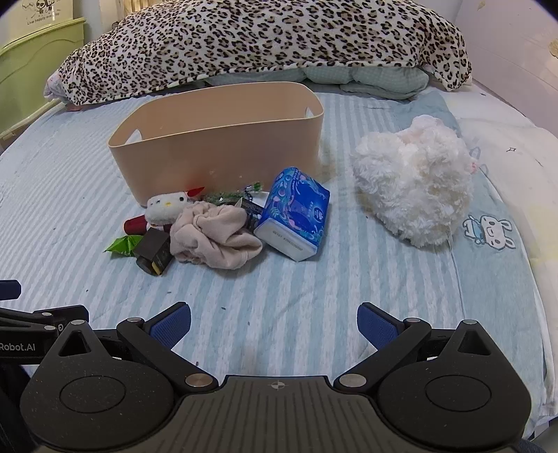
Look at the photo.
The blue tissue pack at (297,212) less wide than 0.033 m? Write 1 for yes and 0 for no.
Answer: 0
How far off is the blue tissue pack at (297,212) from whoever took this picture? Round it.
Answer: It's roughly 28 cm from the lens.
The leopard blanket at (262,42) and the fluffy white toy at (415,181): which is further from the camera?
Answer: The leopard blanket, it's more distant.
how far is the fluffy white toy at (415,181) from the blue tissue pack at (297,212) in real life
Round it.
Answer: About 14 cm, straight-line.
